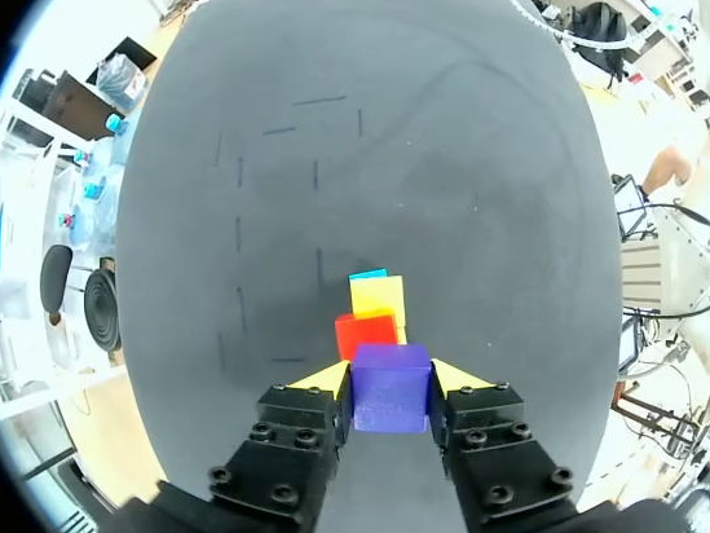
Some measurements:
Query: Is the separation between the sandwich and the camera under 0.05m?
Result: I can't see the sandwich here.
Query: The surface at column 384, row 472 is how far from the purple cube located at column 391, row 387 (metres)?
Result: 0.24m
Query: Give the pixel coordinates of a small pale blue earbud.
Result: There isn't a small pale blue earbud in this view.
